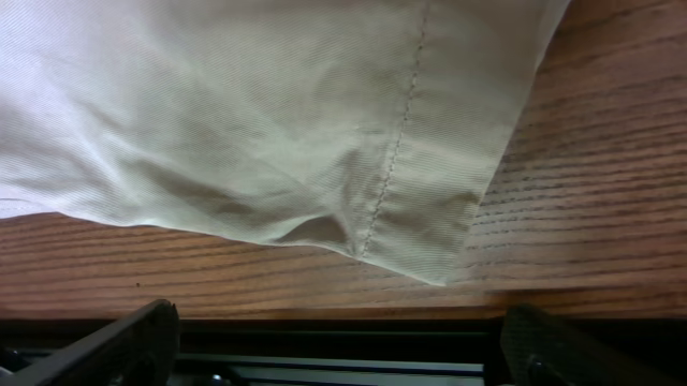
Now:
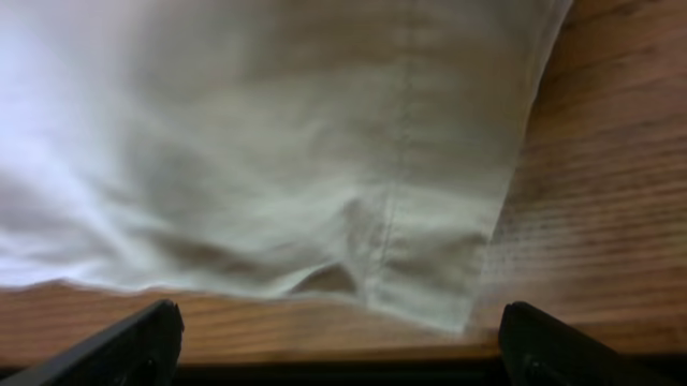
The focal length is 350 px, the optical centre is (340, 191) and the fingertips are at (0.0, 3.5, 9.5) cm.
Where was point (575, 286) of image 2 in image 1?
[582, 247]
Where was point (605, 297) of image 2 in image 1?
[610, 259]
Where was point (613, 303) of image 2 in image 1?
[617, 266]
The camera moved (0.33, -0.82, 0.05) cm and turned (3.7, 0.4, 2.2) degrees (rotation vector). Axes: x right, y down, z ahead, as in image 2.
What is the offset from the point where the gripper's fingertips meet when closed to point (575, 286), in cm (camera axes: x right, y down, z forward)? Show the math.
In image 1: (582, 247)
Lens distortion: small
Without the rotation = (582, 247) rotated by (-3.7, -0.4, -2.2) degrees = (584, 261)
Shift in y = 261 - 286 = -25 px
Pixels from centre = 261 - 191 = 70 px
Depth = (focal length * move down - pixels from centre * move ahead) / shift = (350 * (-0.82) - 70 * 0.05) / (-25) = (-287 - 3.5) / (-25) = -290.5 / (-25) = 11.6 cm
Right of the camera = (x - centre x) * depth / focal length = (575 - 340) * 11.6 / 350 = 7.8 cm
Down from the camera = (y - centre y) * depth / focal length = (286 - 191) * 11.6 / 350 = 3.1 cm
From the fingertips = (right, down, depth) - fingertips = (7.8, 3.1, 11.6) - (0.0, 3.5, 9.5) = (7.8, -0.4, 2.1) cm
Would closing now pinch that exact spot? no
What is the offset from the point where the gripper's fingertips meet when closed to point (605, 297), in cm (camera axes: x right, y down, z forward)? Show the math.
In image 1: (610, 259)
Lens distortion: small
Without the rotation = (610, 259) rotated by (-3.7, -0.4, -2.2) degrees = (613, 272)
Shift in y = 272 - 297 = -25 px
Pixels from centre = 272 - 191 = 81 px
Depth = (focal length * move down - pixels from centre * move ahead) / shift = (350 * (-0.82) - 81 * 0.05) / (-25) = (-287 - 4.05) / (-25) = -291.05 / (-25) = 11.6 cm
Right of the camera = (x - centre x) * depth / focal length = (605 - 340) * 11.6 / 350 = 8.8 cm
Down from the camera = (y - centre y) * depth / focal length = (297 - 191) * 11.6 / 350 = 3.5 cm
From the fingertips = (right, down, depth) - fingertips = (8.8, 3.5, 11.6) - (0.0, 3.5, 9.5) = (8.8, 0.0, 2.1) cm
Would closing now pinch that exact spot? no
